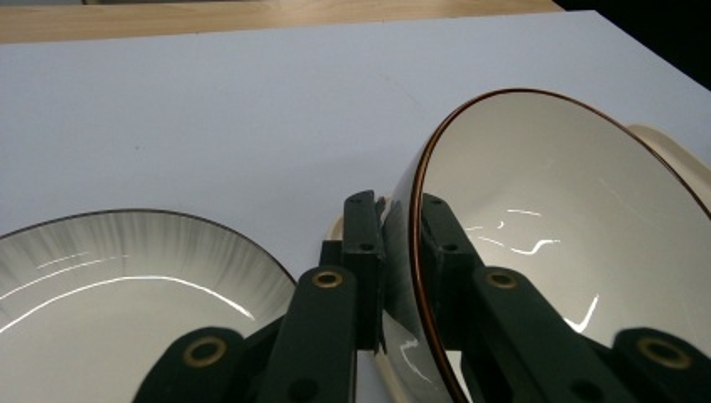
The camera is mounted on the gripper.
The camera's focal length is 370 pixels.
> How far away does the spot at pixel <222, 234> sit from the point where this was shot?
About 18.4 centimetres.
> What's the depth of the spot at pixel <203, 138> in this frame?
About 25.6 centimetres.
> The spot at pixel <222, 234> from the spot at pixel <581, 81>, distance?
About 43.5 centimetres.
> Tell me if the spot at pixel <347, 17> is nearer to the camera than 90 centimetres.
Yep.
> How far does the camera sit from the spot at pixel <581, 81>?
About 42.1 centimetres.
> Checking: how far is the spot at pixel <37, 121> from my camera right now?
About 23.6 centimetres.
